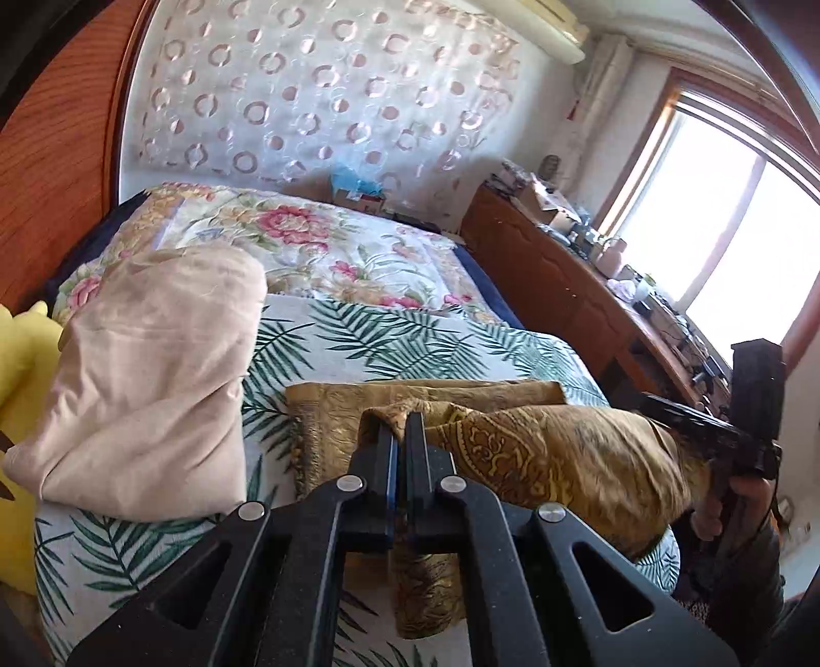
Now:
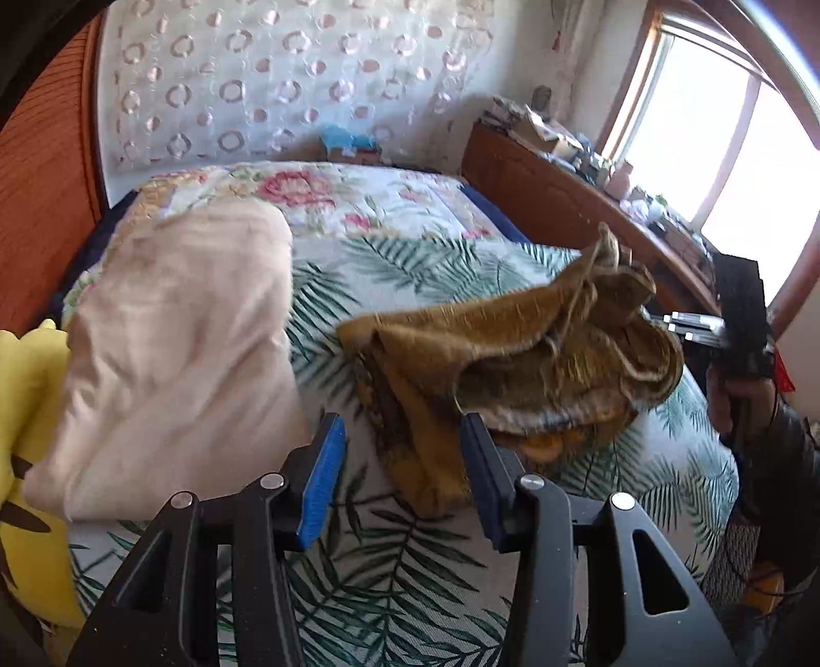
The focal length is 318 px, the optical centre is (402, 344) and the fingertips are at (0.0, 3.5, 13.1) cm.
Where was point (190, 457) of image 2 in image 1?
[146, 474]
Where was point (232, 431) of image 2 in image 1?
[182, 462]
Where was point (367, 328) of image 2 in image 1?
[309, 394]
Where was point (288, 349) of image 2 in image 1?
[241, 401]
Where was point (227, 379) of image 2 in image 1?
[185, 418]
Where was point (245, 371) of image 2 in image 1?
[200, 415]
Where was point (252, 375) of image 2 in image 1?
[206, 419]
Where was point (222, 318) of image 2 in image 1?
[190, 363]
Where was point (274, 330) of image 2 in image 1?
[232, 382]
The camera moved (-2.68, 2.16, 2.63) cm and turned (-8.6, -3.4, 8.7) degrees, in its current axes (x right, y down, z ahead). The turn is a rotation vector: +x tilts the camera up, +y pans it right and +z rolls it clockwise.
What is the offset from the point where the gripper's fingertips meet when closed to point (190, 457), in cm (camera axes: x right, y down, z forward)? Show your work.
Match in image 1: (146, 474)
Lens distortion: too large to triangulate
Estimated depth: about 12.0 cm
Right of the camera: about -10.1 cm
Down from the camera: about 5.4 cm
From the fingertips = (right, down, depth) - fingertips = (-10.1, 5.4, 12.0) - (0.0, 3.5, 13.1) = (-10.1, 1.9, -1.1) cm
Would closing now pinch that exact spot? no
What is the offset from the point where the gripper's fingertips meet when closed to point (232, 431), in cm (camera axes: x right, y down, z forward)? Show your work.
Match in image 1: (182, 462)
Lens distortion: too large to triangulate
Estimated depth: about 13.5 cm
Right of the camera: about -8.2 cm
Down from the camera: about 4.2 cm
From the fingertips = (right, down, depth) - fingertips = (-8.2, 4.2, 13.5) - (0.0, 3.5, 13.1) = (-8.2, 0.7, 0.4) cm
Would closing now pinch that exact spot? no
